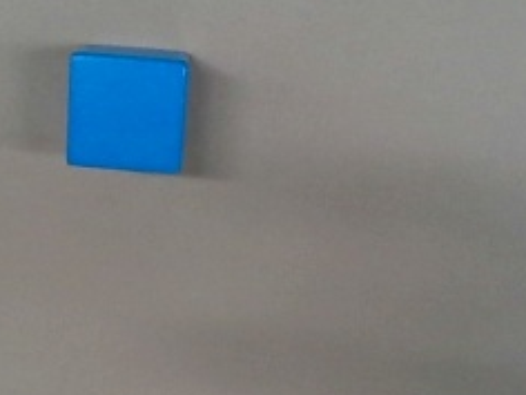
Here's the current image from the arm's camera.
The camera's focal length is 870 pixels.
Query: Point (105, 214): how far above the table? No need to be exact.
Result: 0.00 m.
